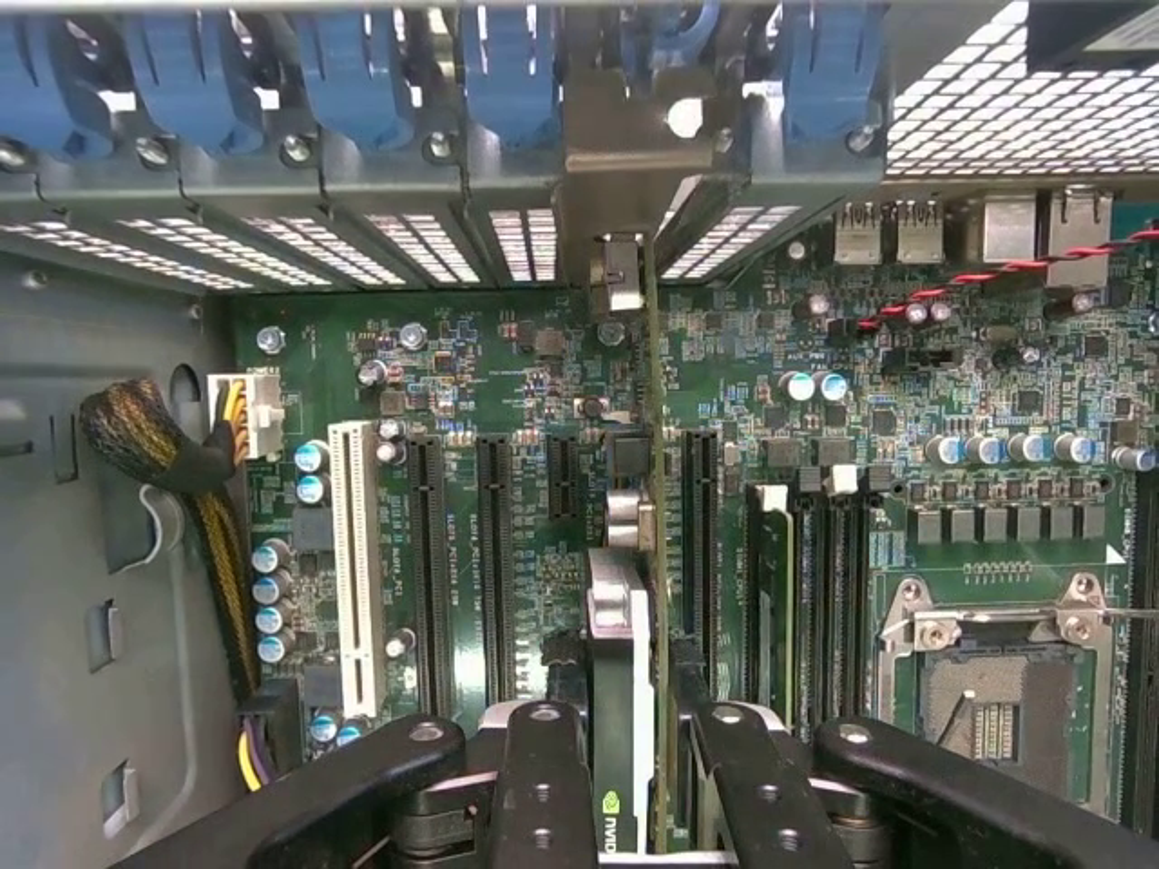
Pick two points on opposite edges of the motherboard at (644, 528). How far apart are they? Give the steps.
Actual span ≈ 27.4 cm
Edges: (251, 526), (1133, 531)
Span in the image = √((1133 - 251)² + (531 - 526)²) = 882 px
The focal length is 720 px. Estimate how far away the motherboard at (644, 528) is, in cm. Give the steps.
Depth = focal length · actual span / span in the image = 720 · 27.4 / 882 = 22.4 cm
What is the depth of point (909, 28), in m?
0.099
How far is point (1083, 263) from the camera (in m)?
0.186
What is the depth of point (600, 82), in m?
0.099
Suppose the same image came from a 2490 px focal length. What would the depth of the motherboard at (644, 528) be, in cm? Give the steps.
Depth = focal length · actual span / span in the image = 2490 · 27.4 / 882 = 77.4 cm
